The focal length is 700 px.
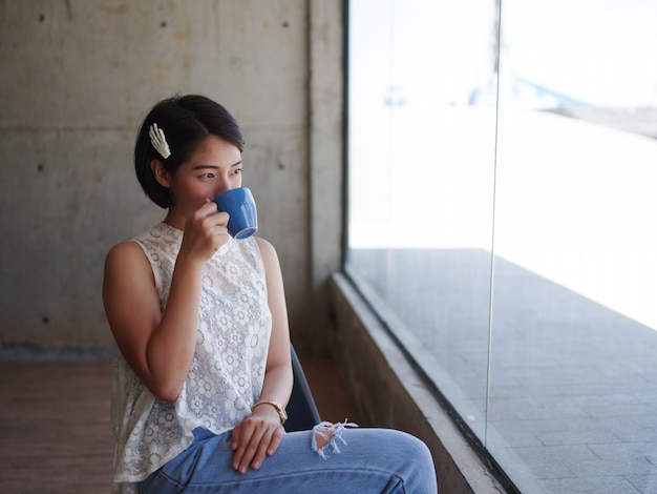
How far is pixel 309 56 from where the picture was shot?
14.3 feet

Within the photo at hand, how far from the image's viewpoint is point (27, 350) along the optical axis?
4504mm

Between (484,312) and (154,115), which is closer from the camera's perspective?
(154,115)

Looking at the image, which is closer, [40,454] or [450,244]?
[450,244]

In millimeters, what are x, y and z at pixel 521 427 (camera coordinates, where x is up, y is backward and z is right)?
(-461, -1793, 494)

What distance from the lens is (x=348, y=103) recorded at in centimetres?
436

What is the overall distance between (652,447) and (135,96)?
3.81 meters

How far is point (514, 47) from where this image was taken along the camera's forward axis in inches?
68.7

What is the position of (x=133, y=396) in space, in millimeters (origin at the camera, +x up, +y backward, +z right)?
(-293, -1370, -381)

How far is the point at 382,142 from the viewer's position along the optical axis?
11.7ft

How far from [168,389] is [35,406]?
268 cm

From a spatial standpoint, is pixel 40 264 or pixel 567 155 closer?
pixel 567 155

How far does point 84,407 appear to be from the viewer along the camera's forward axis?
360 centimetres

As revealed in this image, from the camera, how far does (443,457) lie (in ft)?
6.23

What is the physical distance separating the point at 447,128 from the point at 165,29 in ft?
8.33

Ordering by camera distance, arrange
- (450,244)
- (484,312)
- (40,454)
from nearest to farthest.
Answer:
(484,312)
(450,244)
(40,454)

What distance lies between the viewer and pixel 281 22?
14.2 feet

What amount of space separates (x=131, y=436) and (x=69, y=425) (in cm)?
228

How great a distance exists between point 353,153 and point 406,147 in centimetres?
124

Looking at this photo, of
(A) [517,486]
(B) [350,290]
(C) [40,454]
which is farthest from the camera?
(B) [350,290]

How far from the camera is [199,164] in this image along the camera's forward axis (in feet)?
4.69

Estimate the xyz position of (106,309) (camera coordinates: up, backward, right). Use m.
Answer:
(-0.12, -1.35, -0.43)

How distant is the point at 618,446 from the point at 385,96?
2368 millimetres
